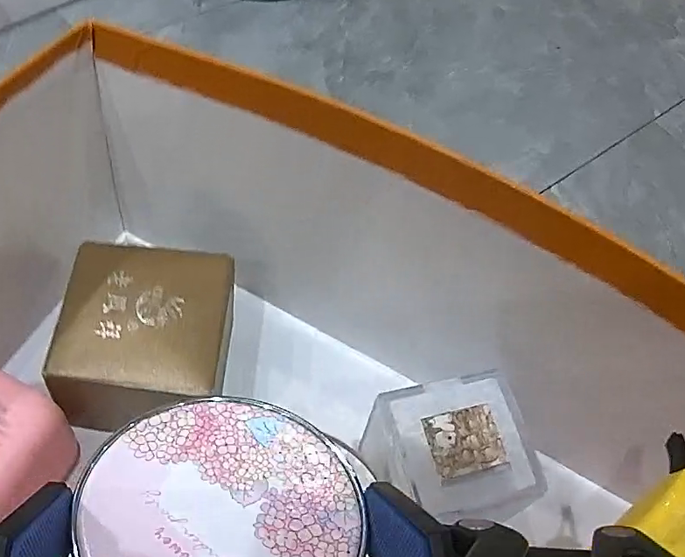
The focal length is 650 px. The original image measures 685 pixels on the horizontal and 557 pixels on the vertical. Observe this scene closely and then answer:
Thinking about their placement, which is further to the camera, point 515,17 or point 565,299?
point 515,17

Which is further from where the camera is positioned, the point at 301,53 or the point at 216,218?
the point at 301,53

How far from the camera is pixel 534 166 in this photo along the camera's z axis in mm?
995

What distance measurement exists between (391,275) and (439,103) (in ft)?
2.87

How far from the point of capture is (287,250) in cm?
25.0

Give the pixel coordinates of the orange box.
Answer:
(396,130)

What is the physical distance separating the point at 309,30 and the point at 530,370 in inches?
40.29

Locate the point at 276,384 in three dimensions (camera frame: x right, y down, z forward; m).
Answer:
(-0.025, 0.041, 0.253)

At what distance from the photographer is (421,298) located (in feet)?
0.77

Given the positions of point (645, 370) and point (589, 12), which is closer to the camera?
point (645, 370)

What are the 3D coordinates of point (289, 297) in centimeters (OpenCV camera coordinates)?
(-2.2, 0.8, 26.7)

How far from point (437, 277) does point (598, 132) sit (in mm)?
996

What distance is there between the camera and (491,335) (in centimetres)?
23.0

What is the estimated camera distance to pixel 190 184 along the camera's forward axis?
0.25 m

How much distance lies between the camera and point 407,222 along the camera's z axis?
216 millimetres

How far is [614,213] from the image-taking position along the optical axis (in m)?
0.97

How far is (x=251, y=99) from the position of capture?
8.22 inches

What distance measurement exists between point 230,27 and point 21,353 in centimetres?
98.5
